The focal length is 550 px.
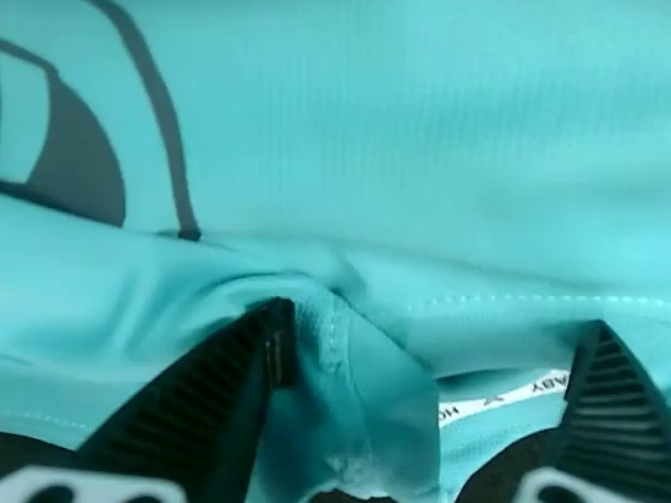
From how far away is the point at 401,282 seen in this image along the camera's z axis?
122 mm

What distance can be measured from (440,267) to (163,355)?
0.221 ft

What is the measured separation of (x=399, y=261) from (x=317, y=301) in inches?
0.80

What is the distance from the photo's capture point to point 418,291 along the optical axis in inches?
4.81

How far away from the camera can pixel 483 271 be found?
120mm

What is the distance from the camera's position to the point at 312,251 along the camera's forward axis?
0.402ft

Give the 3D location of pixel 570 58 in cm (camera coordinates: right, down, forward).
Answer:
(4.1, -3.4, 9.7)

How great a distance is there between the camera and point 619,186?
0.11 metres

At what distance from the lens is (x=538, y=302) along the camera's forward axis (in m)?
0.12

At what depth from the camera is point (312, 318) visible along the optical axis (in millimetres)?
124

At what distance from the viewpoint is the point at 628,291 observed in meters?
0.12

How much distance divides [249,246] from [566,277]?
0.07 metres

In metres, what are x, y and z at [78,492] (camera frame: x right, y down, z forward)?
(-0.034, 0.032, 0.073)

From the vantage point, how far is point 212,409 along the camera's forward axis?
0.319 ft

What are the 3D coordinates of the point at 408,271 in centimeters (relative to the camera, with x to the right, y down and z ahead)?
(1.6, 0.4, 12.2)

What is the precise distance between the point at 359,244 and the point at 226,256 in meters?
0.03
